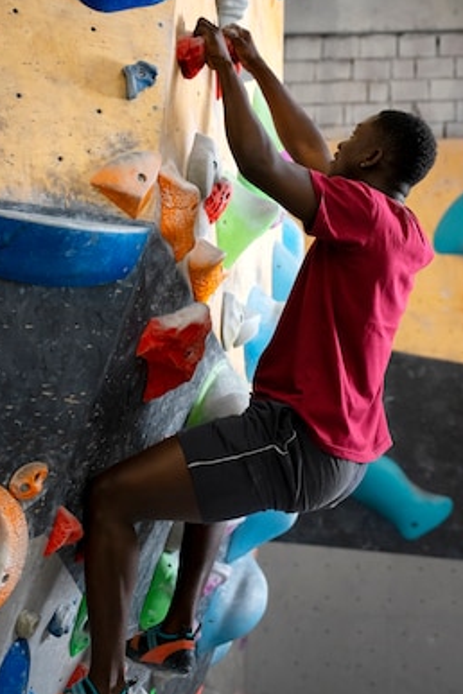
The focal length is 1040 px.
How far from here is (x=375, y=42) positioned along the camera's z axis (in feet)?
15.2

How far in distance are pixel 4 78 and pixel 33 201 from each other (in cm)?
18

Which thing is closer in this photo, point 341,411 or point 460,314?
point 341,411

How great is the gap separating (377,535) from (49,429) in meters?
3.05

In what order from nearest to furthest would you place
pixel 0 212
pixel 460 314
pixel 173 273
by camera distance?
1. pixel 0 212
2. pixel 173 273
3. pixel 460 314

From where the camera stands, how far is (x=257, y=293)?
2608 mm

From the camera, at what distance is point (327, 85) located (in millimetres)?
4625

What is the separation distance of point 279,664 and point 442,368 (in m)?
1.43

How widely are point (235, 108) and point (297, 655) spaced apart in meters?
3.30

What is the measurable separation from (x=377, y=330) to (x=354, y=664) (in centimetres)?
298

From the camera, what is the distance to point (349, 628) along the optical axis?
4426mm

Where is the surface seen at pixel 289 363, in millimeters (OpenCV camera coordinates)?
(100, 27, 1783)

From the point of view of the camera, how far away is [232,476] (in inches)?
66.0

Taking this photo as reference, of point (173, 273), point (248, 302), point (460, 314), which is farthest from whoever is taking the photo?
point (460, 314)

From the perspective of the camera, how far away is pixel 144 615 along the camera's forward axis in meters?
2.20

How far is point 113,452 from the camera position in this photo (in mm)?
1710

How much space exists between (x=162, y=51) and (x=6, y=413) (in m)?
0.58

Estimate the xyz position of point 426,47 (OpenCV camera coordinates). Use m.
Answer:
(0.87, -1.34, 4.57)

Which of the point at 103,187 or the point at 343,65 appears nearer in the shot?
the point at 103,187

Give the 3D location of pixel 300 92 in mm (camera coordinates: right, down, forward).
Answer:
(314, -1155, 4650)

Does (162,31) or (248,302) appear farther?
(248,302)

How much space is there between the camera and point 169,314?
5.43 feet

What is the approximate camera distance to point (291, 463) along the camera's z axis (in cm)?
170
